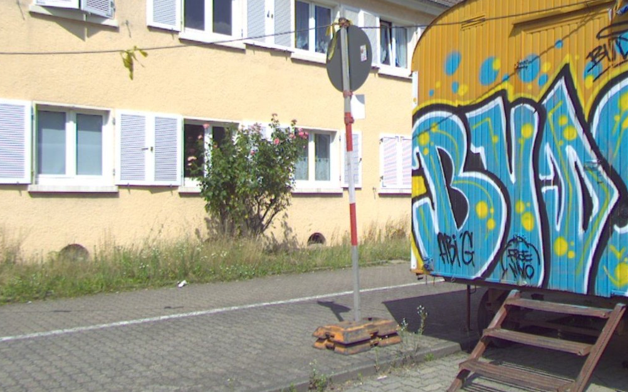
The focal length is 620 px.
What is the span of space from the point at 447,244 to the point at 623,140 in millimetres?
1770

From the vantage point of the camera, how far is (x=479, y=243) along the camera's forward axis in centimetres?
535

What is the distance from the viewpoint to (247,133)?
36.2ft

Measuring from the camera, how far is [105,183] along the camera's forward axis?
11.3 m

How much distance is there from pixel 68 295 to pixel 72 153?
364cm

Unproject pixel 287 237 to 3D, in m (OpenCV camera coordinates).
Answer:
(-0.56, 0.87, 13.71)

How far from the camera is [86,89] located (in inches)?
432

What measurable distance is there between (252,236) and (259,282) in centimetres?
213

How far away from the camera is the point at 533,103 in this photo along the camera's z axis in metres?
4.94

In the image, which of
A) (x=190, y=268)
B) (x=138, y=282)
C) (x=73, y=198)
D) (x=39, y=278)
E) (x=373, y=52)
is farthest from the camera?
(x=73, y=198)

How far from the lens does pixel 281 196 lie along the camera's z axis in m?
13.6

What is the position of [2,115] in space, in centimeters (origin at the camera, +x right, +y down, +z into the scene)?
(-502, -125, 1011)

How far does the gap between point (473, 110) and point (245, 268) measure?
545cm

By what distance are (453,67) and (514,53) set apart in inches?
24.8

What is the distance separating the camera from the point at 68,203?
10.8 meters

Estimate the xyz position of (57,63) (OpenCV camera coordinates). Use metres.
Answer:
(-4.35, -2.17, 10.62)

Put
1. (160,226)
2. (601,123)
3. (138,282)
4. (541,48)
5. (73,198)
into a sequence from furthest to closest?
(160,226)
(73,198)
(138,282)
(541,48)
(601,123)

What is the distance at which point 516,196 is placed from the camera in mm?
5052

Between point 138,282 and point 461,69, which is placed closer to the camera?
point 461,69

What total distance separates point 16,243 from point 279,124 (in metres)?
5.67

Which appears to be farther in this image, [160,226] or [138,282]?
[160,226]

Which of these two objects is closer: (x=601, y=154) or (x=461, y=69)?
(x=601, y=154)

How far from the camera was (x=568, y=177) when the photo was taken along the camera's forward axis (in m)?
4.71
